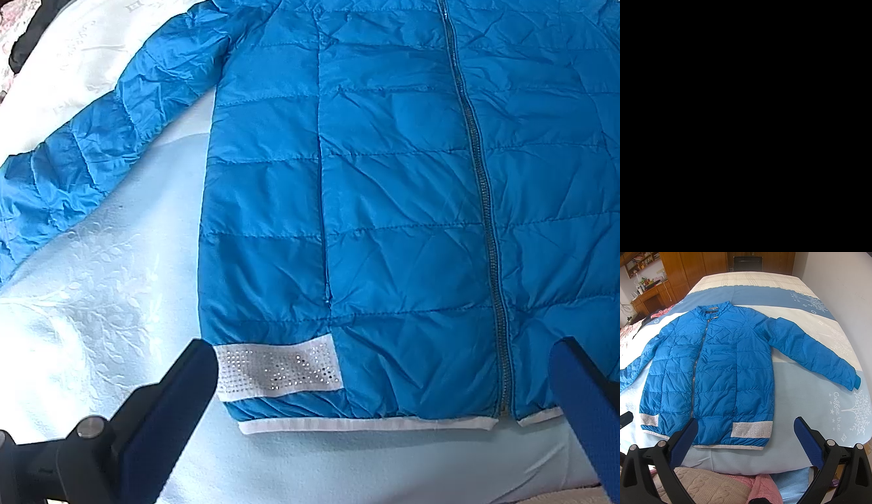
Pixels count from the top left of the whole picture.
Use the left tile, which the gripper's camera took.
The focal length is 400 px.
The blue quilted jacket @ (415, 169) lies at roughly 306 mm from the camera.
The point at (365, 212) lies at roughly 305 mm from the camera.
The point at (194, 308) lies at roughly 333 mm from the camera.
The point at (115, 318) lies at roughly 344 mm from the camera.
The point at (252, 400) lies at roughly 267 mm from the camera.
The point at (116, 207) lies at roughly 378 mm from the camera.
